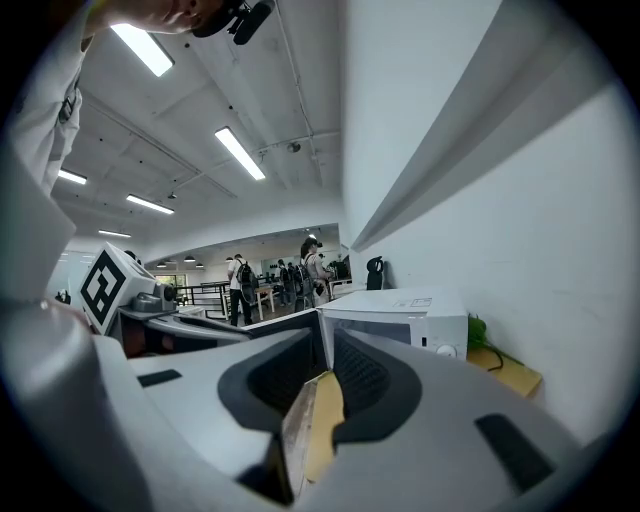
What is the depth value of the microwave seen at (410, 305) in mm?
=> About 342 millimeters.
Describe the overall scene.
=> This is a fisheye view from a gripper in a large indoor workspace with white walls and long ceiling lights. A white boxy appliance sits just beyond the gripper's jaws, and a person leans in at the upper left. Several other people stand in the background, near tables and railings.
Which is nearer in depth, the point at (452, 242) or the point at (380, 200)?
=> The point at (452, 242).
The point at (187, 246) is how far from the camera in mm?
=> About 3743 millimeters.
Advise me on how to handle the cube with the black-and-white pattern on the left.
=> Hold it by its edges and avoid covering or scratching the printed pattern, so it stays clearly visible.
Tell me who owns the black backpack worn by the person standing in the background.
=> I can't tell from the photo who owns that backpack.
